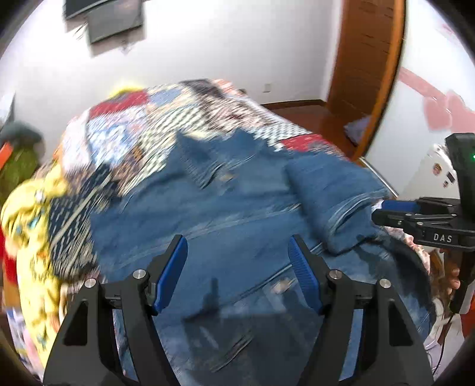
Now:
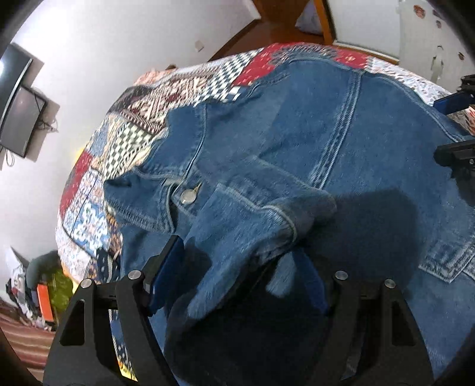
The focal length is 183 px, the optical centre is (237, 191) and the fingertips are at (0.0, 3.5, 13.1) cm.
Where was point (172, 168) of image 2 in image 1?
[224, 157]
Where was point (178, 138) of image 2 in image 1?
[236, 146]
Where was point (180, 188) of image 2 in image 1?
[225, 169]
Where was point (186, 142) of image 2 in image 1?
[238, 151]
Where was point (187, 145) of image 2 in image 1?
[238, 153]
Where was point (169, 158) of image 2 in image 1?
[224, 151]
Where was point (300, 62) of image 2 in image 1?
[322, 158]
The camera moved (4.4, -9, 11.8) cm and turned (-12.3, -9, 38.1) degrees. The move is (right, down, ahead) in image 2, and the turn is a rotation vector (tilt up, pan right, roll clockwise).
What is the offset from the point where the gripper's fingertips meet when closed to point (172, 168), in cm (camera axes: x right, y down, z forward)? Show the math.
Match in image 1: (224, 157)
Lens distortion: small
Corrected for the turn = (224, 157) rotated by (12.3, 9, -38.1) degrees = (219, 124)
Disparity in x = 219 − 172 = 47 px
Pixels from centre = 219 − 237 = -18 px
Depth = (focal length × move right − pixels from centre × move ahead) ÷ disparity = (183 × 4.4 − (-18) × 11.8) ÷ 47 = (805.2 − (-212.4)) ÷ 47 = 1017.6 ÷ 47 = 21.7 cm
Right of the camera ≈ -8.2 cm
Down from the camera ≈ -2.9 cm
From the fingertips = (right, down, depth) − fingertips = (-8.2, -2.9, 21.7) − (0.0, 3.5, 13.1) = (-8.2, -6.4, 8.6) cm
Would the fingertips close on that exact spot? no
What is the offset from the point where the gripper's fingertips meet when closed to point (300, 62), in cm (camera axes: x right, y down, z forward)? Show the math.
Match in image 1: (322, 158)
Lens distortion: too large to triangulate
Depth by eye ≈ 16.8 cm
Right of the camera ≈ 7.5 cm
Down from the camera ≈ -15.4 cm
From the fingertips = (right, down, depth) − fingertips = (7.5, -15.4, 16.8) − (0.0, 3.5, 13.1) = (7.5, -18.9, 3.7) cm
Would the fingertips close on that exact spot? no
